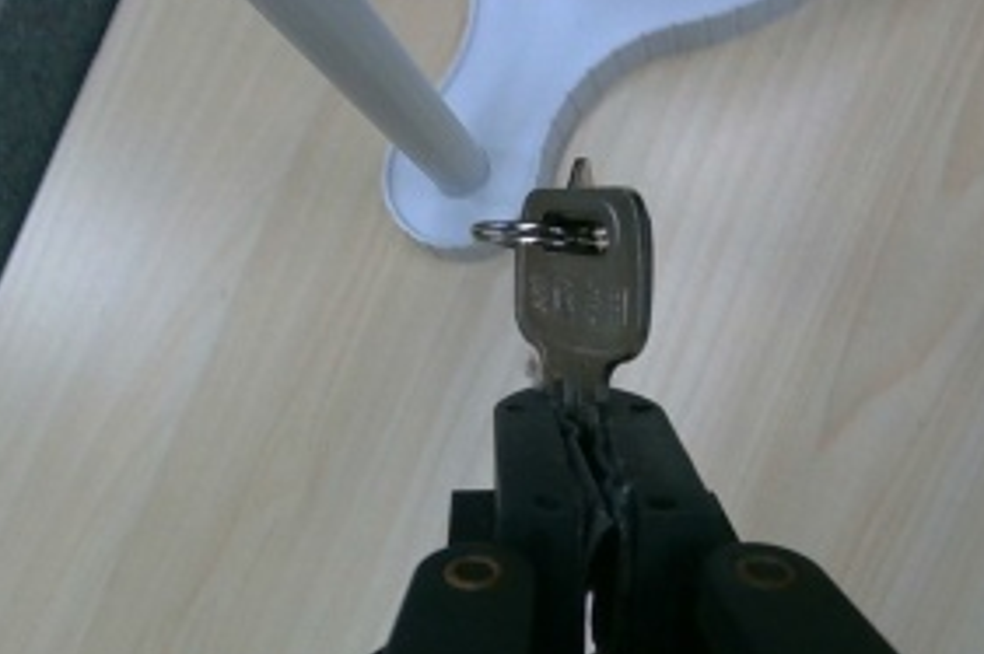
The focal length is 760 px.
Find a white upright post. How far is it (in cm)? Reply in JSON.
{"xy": [365, 71], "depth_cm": 19.2}
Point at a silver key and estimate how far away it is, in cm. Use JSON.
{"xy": [579, 295], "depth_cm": 11.5}
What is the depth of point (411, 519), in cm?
27.5
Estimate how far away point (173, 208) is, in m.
0.320
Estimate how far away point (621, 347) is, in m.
0.111
